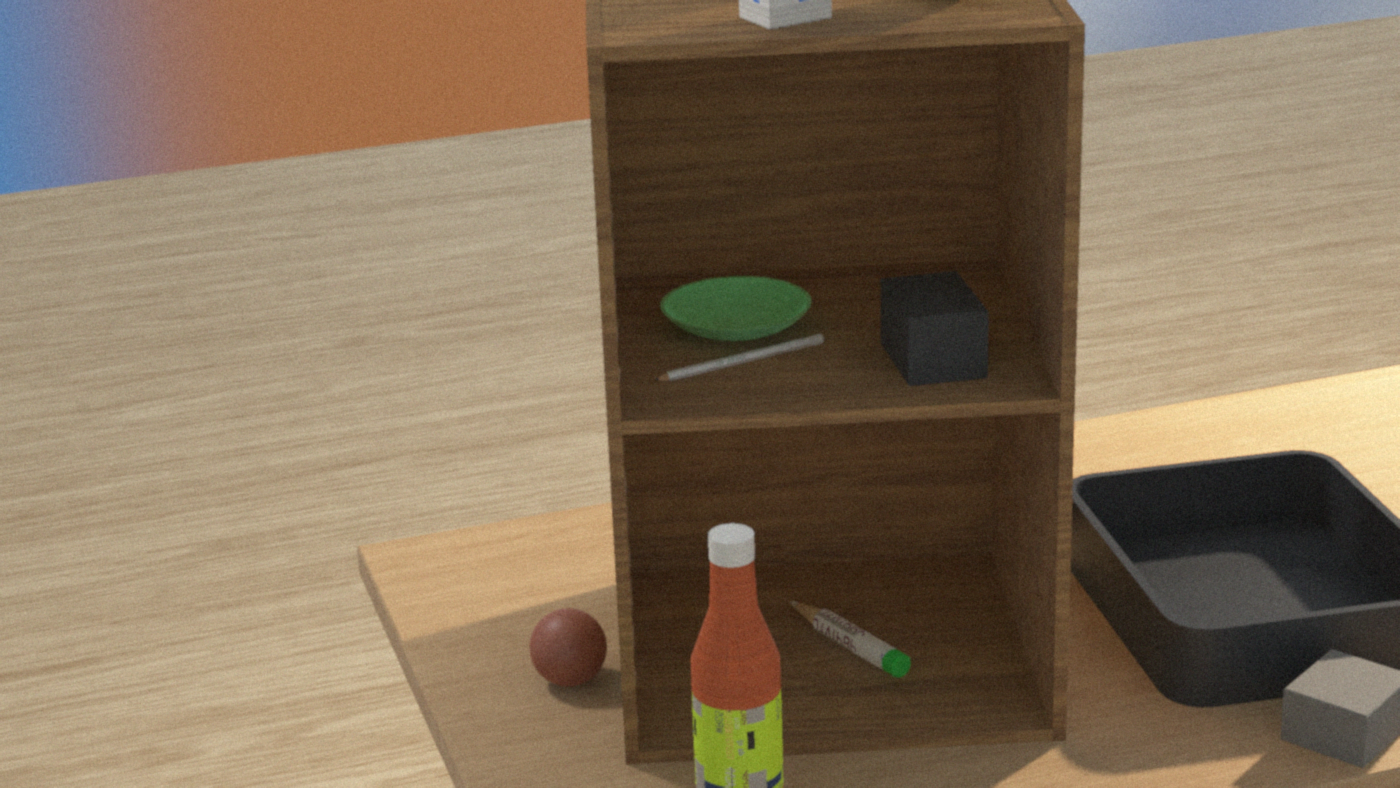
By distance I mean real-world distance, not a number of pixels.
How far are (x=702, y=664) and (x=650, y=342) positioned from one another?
0.29 meters

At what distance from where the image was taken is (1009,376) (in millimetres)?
1720

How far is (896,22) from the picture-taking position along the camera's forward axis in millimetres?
1600

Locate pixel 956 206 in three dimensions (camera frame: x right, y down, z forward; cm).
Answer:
(20.2, -14.8, 192.2)

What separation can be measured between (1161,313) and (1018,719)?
3.29 metres

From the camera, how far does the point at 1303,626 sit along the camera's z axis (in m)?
1.81

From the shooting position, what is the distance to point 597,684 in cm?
188.7

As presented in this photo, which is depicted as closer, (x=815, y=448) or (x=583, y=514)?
(x=815, y=448)

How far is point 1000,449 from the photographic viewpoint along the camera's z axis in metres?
1.97

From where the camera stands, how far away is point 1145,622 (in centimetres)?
186.0

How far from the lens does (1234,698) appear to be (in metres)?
1.82

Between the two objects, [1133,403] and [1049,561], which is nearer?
[1049,561]

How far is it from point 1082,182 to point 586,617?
4.09 m

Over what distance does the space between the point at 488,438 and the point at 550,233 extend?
1140 millimetres

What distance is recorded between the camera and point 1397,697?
175.7 cm

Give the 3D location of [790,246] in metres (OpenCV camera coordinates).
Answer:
(0.072, -0.117, 1.929)

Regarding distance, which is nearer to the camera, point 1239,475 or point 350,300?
point 1239,475
